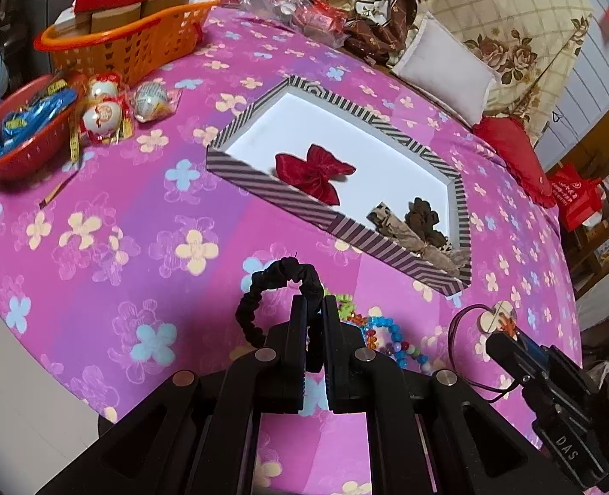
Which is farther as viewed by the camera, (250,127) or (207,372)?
(250,127)

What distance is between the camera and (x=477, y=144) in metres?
0.54

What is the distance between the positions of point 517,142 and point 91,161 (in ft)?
3.83

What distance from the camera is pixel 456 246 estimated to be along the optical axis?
1.048ft

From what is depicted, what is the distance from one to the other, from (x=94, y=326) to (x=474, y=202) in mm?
597

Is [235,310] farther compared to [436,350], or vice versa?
[436,350]

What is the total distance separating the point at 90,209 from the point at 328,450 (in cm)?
31.0

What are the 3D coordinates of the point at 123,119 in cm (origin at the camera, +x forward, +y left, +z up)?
(23.6, 22.0, 15.2)

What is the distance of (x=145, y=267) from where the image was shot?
19.7 cm

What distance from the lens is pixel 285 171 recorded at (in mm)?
254

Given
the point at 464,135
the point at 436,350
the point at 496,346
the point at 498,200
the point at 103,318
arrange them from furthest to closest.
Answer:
the point at 464,135 > the point at 498,200 > the point at 436,350 > the point at 103,318 > the point at 496,346

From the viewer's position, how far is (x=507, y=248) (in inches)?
16.27

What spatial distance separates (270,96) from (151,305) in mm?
296

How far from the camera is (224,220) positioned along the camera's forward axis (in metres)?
0.24

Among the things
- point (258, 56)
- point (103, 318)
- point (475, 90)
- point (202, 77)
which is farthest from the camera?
point (475, 90)

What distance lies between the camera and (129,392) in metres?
0.15

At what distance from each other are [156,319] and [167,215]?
0.320 feet

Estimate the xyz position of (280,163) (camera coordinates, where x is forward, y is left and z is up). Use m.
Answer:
(0.256, 0.024, 0.084)

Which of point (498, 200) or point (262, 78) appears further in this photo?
point (498, 200)

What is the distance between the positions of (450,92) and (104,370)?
112.6cm

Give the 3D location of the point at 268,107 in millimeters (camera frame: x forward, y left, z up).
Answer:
(334, 53, 198)

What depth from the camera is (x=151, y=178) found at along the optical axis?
235 millimetres

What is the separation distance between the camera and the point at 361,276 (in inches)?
10.45
